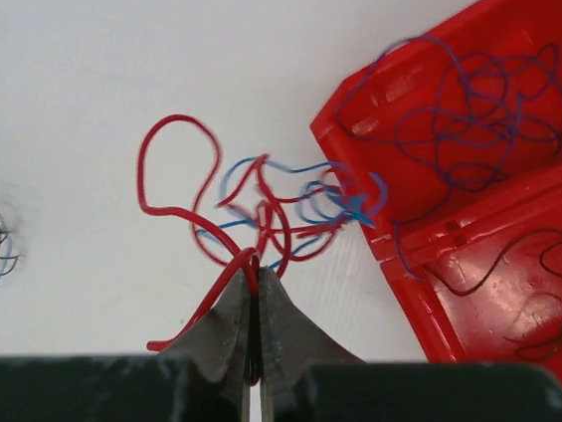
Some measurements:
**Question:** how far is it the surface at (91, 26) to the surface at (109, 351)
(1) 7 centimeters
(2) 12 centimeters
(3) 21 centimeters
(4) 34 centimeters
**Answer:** (4)

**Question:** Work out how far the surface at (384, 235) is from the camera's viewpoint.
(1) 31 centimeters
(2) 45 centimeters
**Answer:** (1)

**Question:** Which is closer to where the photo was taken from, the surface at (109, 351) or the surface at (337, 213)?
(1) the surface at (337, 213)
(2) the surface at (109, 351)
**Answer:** (1)

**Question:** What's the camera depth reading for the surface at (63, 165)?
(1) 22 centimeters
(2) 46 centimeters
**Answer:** (2)

